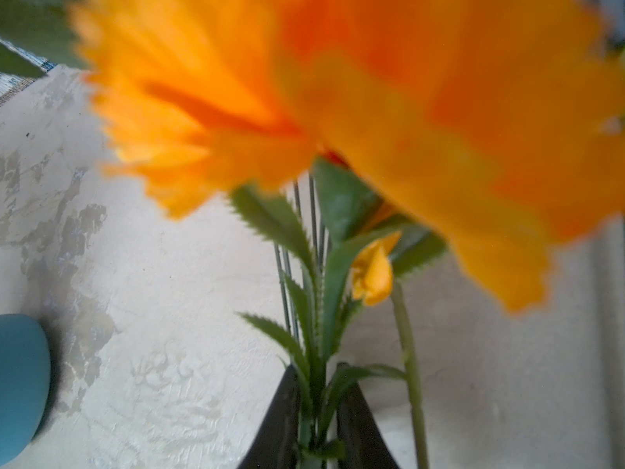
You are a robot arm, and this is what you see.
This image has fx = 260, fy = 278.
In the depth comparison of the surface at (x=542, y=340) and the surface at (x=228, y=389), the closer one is the surface at (x=542, y=340).
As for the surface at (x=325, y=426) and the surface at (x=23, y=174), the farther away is the surface at (x=23, y=174).
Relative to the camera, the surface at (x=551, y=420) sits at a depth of 8.9 centimeters.
